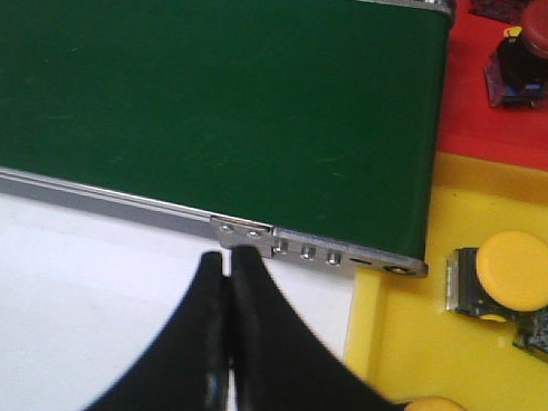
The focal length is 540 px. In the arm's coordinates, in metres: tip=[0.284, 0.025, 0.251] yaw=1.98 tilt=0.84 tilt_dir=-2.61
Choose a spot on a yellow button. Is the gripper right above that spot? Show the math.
Yellow button: at (520, 275)
Where the gripper would land: (281, 363)
Error right in the image ≈ 0.114 m
Error up in the image ≈ 0.034 m
Image right, in the arm's axes = (cos(yaw), sin(yaw)) = (cos(1.98), sin(1.98)) = (-0.398, 0.917)
Image up, in the arm's axes = (-sin(yaw), cos(yaw)) = (-0.917, -0.398)
Move = error right × image right + error up × image up = 0.114 × (-0.398, 0.917) + 0.034 × (-0.917, -0.398) = (-0.077, 0.091) m
Goal = tip + move = (0.284, 0.025) + (-0.077, 0.091) = (0.207, 0.116) m
Length of the move = √((-0.077)² + 0.091²) = 0.119 m
Lined up (within 0.02 m)? 0.119 ≥ 0.02, so no
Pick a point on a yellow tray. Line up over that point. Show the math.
Yellow tray: at (413, 350)
Where the gripper would land: (281, 363)
Error right in the image ≈ 0.073 m
Error up in the image ≈ 0.010 m
Image right, in the arm's axes = (cos(yaw), sin(yaw)) = (cos(1.98), sin(1.98)) = (-0.398, 0.917)
Image up, in the arm's axes = (-sin(yaw), cos(yaw)) = (-0.917, -0.398)
Move = error right × image right + error up × image up = 0.073 × (-0.398, 0.917) + 0.010 × (-0.917, -0.398) = (-0.038, 0.063) m
Goal = tip + move = (0.284, 0.025) + (-0.038, 0.063) = (0.246, 0.088) m
Length of the move = √((-0.038)² + 0.063²) = 0.074 m
Already lined up (within 0.02 m)? 0.074 ≥ 0.02, so no
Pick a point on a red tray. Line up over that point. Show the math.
Red tray: at (539, 137)
Where the gripper would land: (281, 363)
Error right in the image ≈ 0.175 m
Error up in the image ≈ 0.137 m
Image right, in the arm's axes = (cos(yaw), sin(yaw)) = (cos(1.98), sin(1.98)) = (-0.398, 0.917)
Image up, in the arm's axes = (-sin(yaw), cos(yaw)) = (-0.917, -0.398)
Move = error right × image right + error up × image up = 0.175 × (-0.398, 0.917) + 0.137 × (-0.917, -0.398) = (-0.195, 0.106) m
Goal = tip + move = (0.284, 0.025) + (-0.195, 0.106) = (0.089, 0.131) m
Length of the move = √((-0.195)² + 0.106²) = 0.222 m
Already lined up (within 0.02 m)? 0.222 ≥ 0.02, so no
